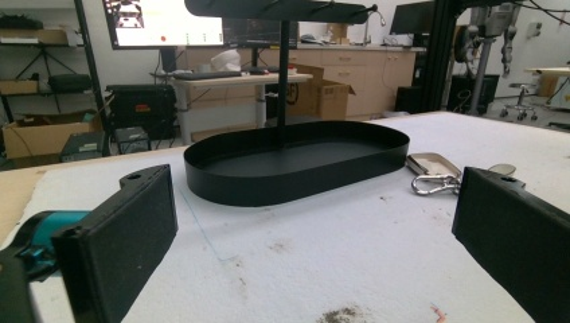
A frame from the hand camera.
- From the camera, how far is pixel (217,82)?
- Around 144 centimeters.
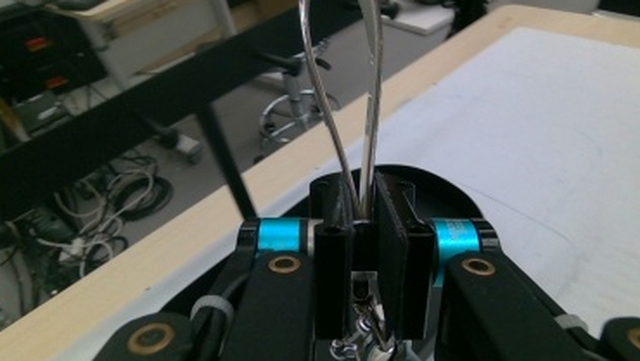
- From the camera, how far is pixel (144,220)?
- Around 147 centimeters.
